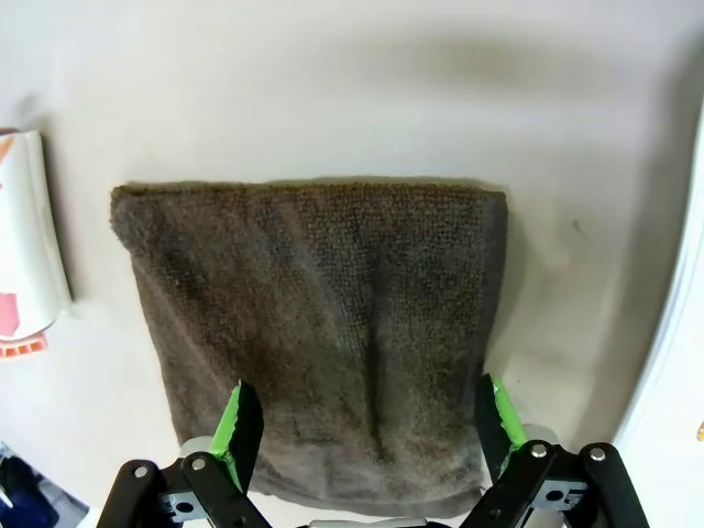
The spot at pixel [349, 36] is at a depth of 11.6 cm.
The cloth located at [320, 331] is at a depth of 14.7 cm.
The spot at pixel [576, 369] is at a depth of 13.6 cm.
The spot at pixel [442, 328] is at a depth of 13.5 cm.
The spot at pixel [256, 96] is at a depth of 13.2 cm.
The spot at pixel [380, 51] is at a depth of 11.5 cm.
